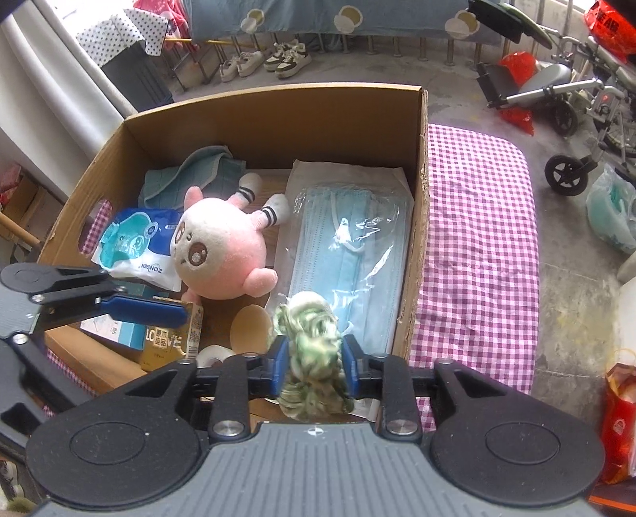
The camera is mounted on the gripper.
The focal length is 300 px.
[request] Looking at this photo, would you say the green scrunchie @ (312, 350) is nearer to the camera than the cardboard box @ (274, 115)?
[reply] yes
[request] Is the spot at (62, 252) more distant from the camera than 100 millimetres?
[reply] yes
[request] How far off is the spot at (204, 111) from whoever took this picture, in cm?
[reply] I'd say 25.7 centimetres.
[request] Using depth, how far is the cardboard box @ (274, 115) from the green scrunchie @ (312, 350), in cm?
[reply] Close to 21.5 centimetres.
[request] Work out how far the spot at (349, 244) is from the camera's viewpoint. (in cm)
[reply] It's 23.7 centimetres away.
